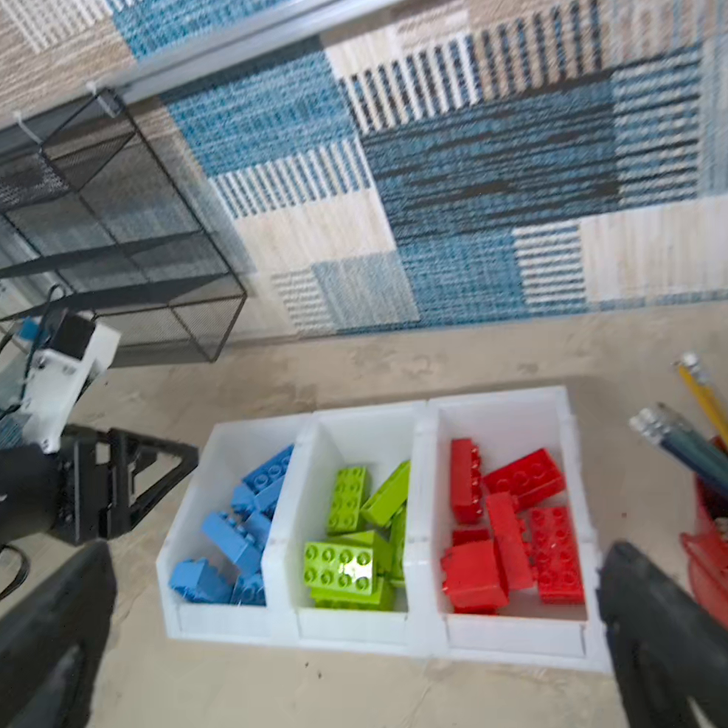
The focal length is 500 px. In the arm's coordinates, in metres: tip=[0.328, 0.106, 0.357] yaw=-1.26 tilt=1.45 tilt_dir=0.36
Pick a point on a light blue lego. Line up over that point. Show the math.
Light blue lego: at (256, 524)
Where the gripper would land: below the image
Offset right in the image ≈ -0.214 m
Offset up in the image ≈ 0.240 m
Image right, in the arm's axes = (cos(yaw), sin(yaw)) = (cos(-1.26), sin(-1.26)) = (0.306, -0.952)
Image up, in the arm's axes = (-sin(yaw), cos(yaw)) = (0.952, 0.306)
Move = offset right * image right + offset up * image up = -0.214 * (0.306, -0.952) + 0.240 * (0.952, 0.306) = (0.163, 0.277) m
Target = tip + move = (0.328, 0.106) + (0.163, 0.277) = (0.491, 0.383) m
Distance to move = sqrt(0.163^2 + 0.277^2) = 0.321 m
Lined up before the move (within 0.02 m)? 0.321 >= 0.02, so no
